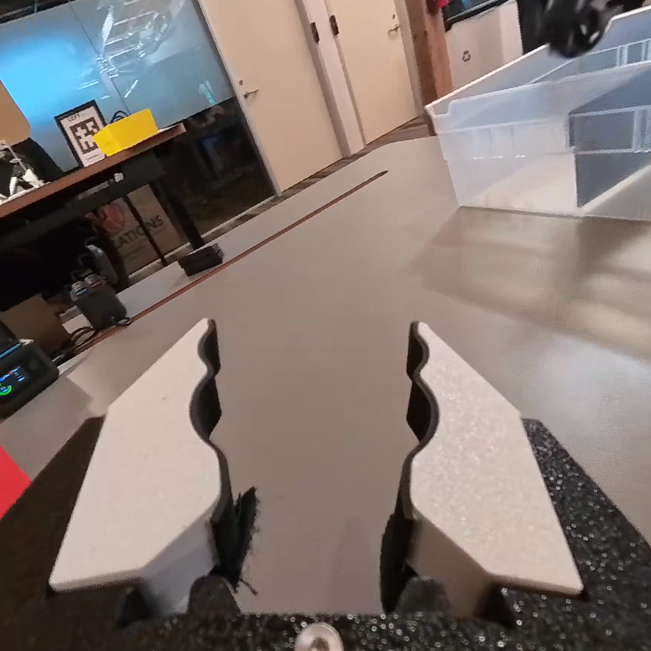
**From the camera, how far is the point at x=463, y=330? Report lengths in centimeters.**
approximately 27.6 cm

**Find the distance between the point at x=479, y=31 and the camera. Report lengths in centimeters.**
approximately 400.9 cm

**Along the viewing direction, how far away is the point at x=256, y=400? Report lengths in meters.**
approximately 0.288 m

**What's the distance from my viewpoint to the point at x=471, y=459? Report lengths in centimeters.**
approximately 7.9 cm

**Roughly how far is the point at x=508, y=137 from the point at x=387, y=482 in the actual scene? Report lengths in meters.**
approximately 0.308 m

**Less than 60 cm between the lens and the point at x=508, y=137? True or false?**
true

